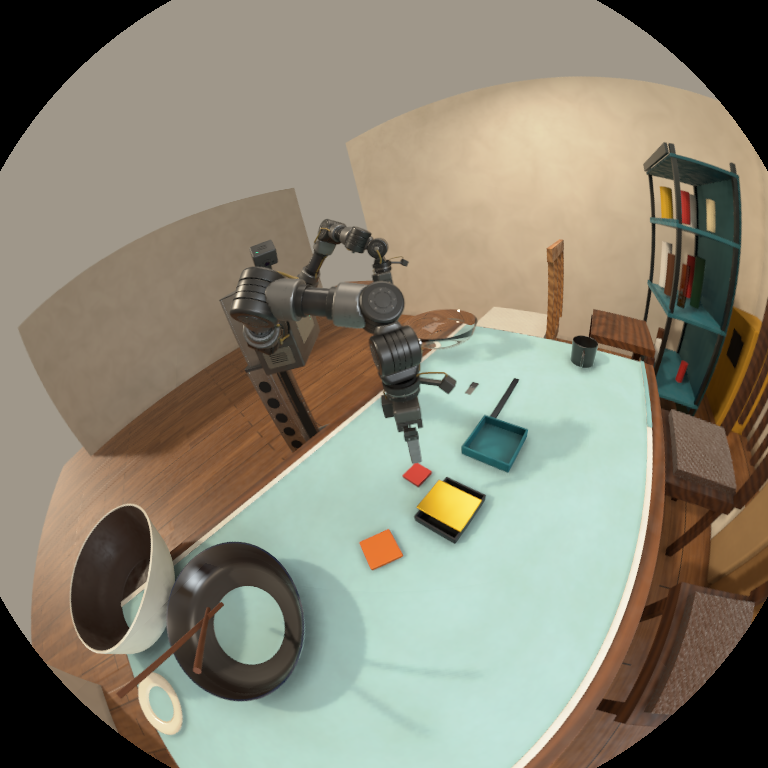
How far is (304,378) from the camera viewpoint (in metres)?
2.80

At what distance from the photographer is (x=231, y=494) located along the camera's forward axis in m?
1.60

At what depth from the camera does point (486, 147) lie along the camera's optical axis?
1.68 m

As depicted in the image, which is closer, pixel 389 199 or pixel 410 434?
pixel 410 434

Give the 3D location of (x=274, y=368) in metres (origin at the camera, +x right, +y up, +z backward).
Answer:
(-0.421, 0.060, -0.957)

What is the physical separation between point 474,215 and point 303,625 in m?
3.10

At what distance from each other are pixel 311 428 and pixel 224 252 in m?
4.29

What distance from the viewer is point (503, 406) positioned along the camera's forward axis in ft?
2.54

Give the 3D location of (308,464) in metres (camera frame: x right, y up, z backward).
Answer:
(-0.229, -0.244, -0.756)

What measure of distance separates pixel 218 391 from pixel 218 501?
1991 millimetres

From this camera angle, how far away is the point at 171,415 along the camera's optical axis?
9.428 ft

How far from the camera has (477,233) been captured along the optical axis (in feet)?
7.73

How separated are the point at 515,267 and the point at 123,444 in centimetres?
569.8

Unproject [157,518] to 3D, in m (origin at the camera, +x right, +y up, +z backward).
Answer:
(-1.894, -1.125, -1.428)

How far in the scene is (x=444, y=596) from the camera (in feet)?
1.25

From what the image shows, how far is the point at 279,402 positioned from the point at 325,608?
90.2cm

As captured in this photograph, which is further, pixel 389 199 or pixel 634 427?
pixel 389 199

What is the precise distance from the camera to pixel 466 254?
259.2 centimetres

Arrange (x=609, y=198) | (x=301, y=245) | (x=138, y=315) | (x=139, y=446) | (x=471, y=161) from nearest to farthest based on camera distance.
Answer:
(x=609, y=198) → (x=471, y=161) → (x=139, y=446) → (x=138, y=315) → (x=301, y=245)

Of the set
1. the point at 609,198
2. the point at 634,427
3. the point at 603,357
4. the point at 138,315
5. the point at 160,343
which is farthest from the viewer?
the point at 160,343

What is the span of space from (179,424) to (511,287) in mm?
4218

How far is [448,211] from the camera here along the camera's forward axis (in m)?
2.40

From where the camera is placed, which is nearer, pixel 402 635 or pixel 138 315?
pixel 402 635
